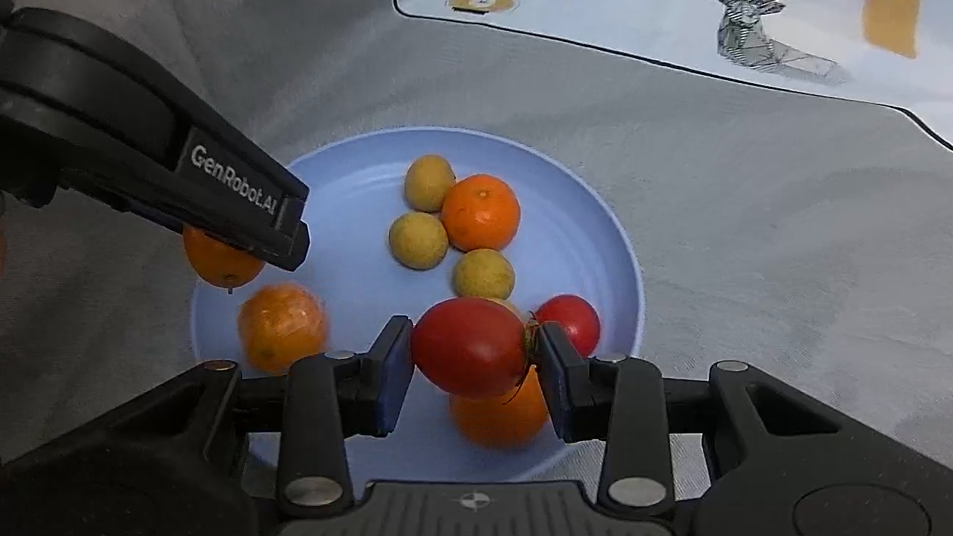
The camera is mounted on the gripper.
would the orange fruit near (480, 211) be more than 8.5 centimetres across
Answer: No
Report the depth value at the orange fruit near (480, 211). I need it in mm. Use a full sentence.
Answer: The range from the camera to the orange fruit near (480, 211) is 257 millimetres.
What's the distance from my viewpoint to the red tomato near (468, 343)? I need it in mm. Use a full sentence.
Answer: Along the camera's viewing axis, the red tomato near (468, 343) is 128 millimetres out.
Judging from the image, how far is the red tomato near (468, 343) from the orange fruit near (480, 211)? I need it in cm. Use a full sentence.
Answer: A string stretched from the red tomato near (468, 343) to the orange fruit near (480, 211) would measure 13.3 centimetres.
